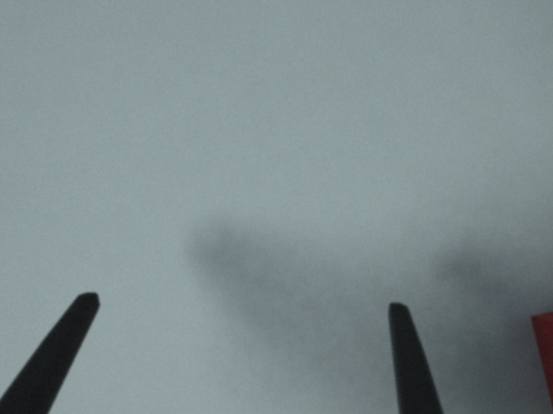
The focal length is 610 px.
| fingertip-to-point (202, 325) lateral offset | left by 1.6cm |
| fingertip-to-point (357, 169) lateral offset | right by 2.7cm |
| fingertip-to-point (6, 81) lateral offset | left by 7.9cm |
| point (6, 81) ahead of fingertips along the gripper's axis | 6.8cm |
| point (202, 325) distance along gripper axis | 2.4cm |
